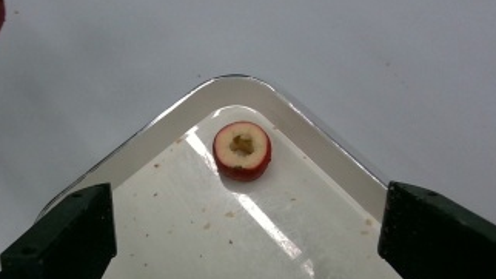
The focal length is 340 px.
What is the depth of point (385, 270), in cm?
15.1
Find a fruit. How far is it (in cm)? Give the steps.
Position in the image: (241, 142)
Opposite edges: (241, 122), (241, 181)
Size in the image = 181 − 122 = 59 px
Physical size ≈ 2.9 cm
Depth = focal length × physical size / size in the image = 340 × 2.9 / 59 = 16.7 cm
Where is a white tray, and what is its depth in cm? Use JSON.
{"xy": [250, 278], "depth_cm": 15.7}
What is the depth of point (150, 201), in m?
0.178
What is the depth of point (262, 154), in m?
0.159
